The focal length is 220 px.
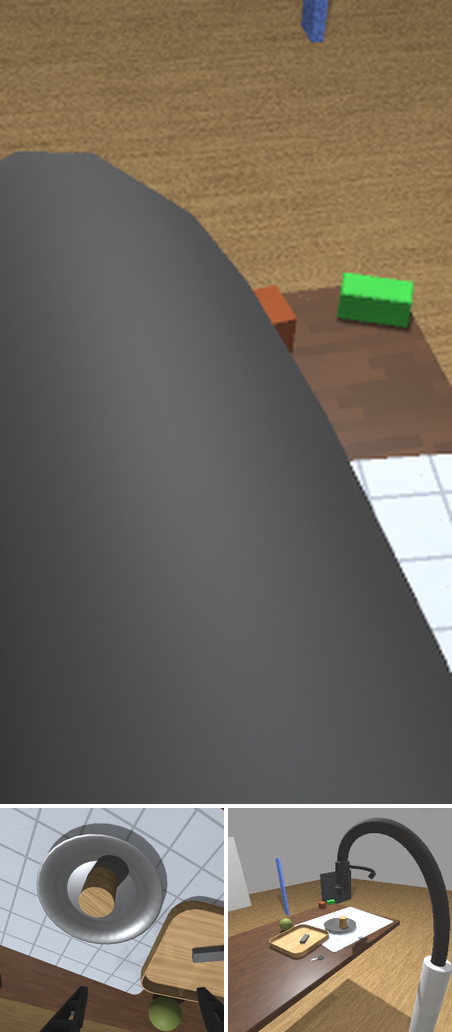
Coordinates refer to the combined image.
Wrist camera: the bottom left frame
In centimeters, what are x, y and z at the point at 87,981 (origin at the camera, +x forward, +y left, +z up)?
(45.7, 5.0, -12.8)

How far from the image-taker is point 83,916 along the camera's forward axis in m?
0.347

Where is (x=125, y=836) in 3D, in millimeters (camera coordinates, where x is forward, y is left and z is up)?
(270, -17, 103)

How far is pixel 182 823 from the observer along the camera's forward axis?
0.255m

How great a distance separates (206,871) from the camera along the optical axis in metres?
0.287

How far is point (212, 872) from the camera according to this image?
28.7cm

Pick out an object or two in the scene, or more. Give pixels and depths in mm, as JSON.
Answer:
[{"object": "cylinder", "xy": [98, 892], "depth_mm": 255}, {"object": "ball", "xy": [165, 1013], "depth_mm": 414}, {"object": "plate", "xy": [72, 876], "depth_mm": 306}, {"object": "block", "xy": [213, 954], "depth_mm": 356}, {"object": "tray", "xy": [222, 977], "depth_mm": 409}]

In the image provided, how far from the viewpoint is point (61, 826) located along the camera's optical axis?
0.891 feet

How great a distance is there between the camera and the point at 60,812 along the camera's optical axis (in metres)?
0.262

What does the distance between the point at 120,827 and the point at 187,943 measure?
216 mm

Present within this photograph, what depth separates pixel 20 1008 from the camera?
204.0 centimetres

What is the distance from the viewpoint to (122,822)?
261 mm
